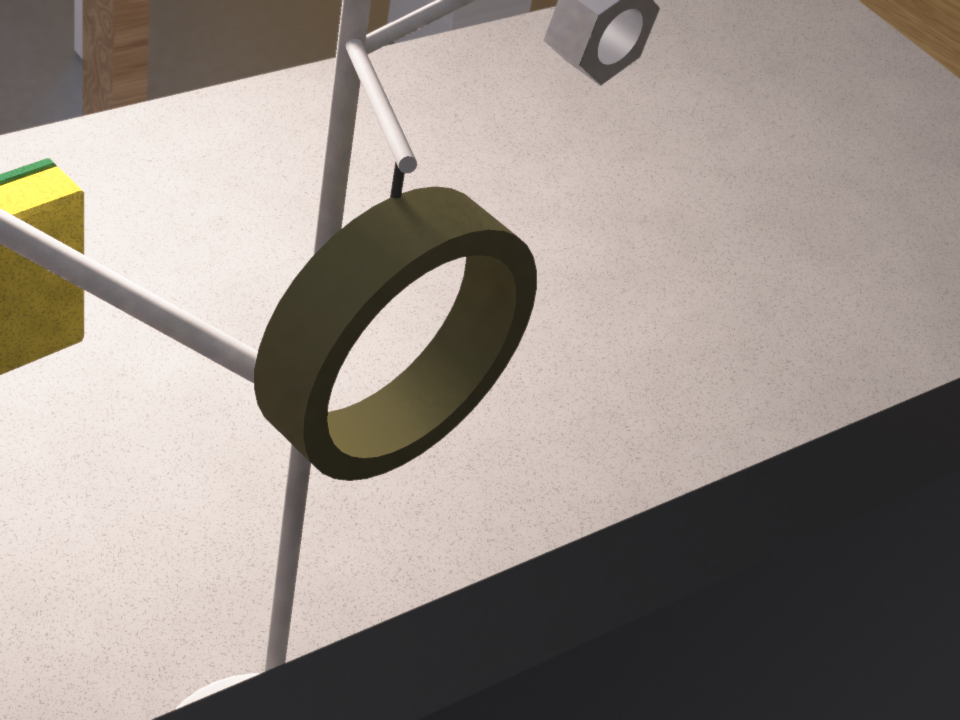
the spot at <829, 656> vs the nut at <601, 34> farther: nut at <601, 34>
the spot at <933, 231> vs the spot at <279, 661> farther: spot at <933, 231>
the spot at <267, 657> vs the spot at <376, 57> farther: spot at <376, 57>
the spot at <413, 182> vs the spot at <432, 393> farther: spot at <413, 182>
